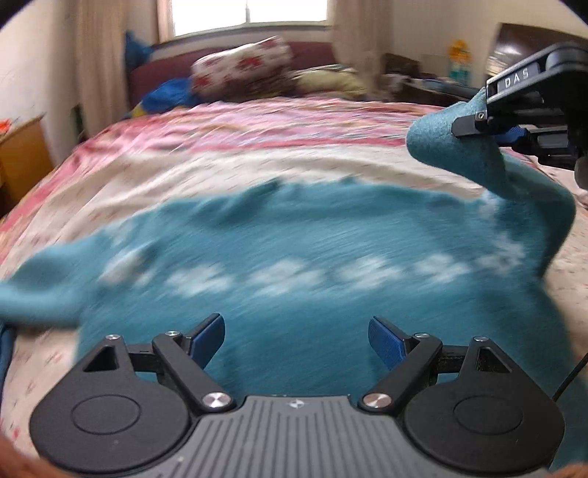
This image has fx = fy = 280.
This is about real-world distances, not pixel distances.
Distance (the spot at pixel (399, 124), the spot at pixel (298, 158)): 409 mm
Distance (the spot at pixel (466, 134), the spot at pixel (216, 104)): 1085 mm
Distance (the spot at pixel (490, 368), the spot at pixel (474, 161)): 170 mm
